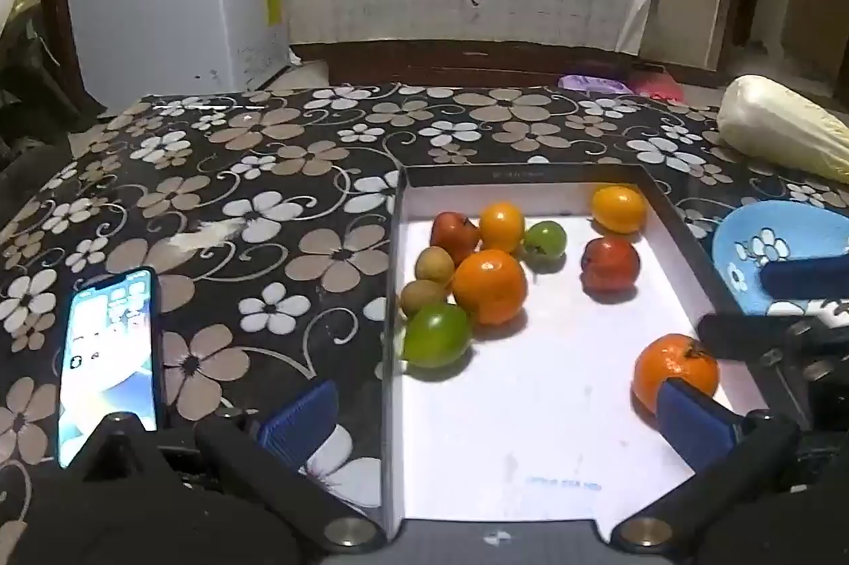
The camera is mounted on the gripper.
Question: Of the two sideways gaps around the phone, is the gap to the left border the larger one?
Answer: No

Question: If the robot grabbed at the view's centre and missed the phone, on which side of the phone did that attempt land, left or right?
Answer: Right

